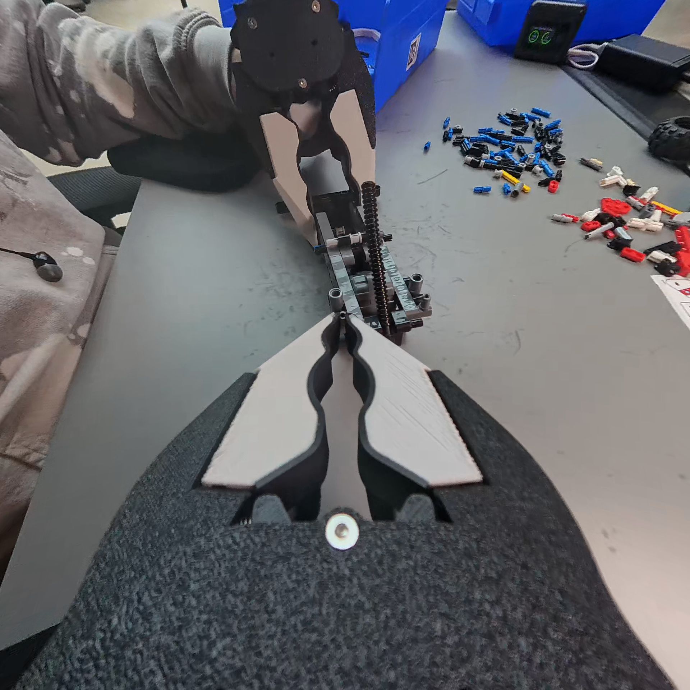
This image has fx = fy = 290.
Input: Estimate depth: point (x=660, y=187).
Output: about 297 millimetres
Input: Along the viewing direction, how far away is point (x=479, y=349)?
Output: about 211 millimetres
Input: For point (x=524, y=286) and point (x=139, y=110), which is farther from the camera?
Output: point (x=139, y=110)
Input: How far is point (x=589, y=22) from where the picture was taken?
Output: about 463 millimetres
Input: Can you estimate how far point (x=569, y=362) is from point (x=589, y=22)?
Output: about 632 millimetres
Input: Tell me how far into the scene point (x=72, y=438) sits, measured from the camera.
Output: about 184 millimetres
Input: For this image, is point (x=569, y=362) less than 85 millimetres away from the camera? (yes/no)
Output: no
